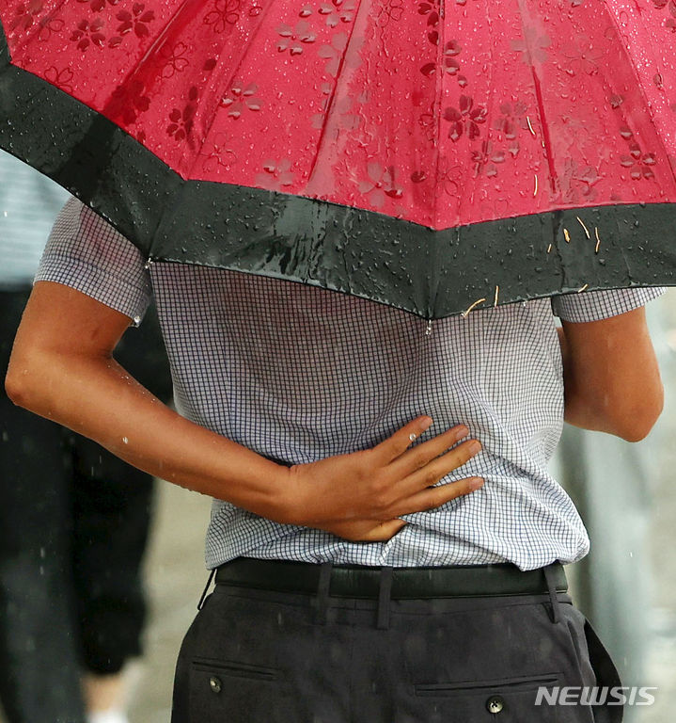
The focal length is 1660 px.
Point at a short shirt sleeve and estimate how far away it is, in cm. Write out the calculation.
Position in the image: (96, 261)
Edge pixels: (54, 224), (147, 306)
Span in pixels = √((147 - 54)² + (306 - 224)²) = 124 px
Real span ≈ 12.0 cm
Distance = focal length · real span / span in pixels = 1660 · 12.0 / 124 = 160.6 cm
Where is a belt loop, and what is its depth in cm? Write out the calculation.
Position in the image: (322, 593)
Edge pixels: (319, 624), (326, 562)
Span in pixels = √((326 - 319)² + (624 - 562)²) = 62 px
Real span ≈ 6.0 cm
Distance = focal length · real span / span in pixels = 1660 · 6.0 / 62 = 160.6 cm
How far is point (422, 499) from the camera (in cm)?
162.3
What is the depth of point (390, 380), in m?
1.637
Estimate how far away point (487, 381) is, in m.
1.630
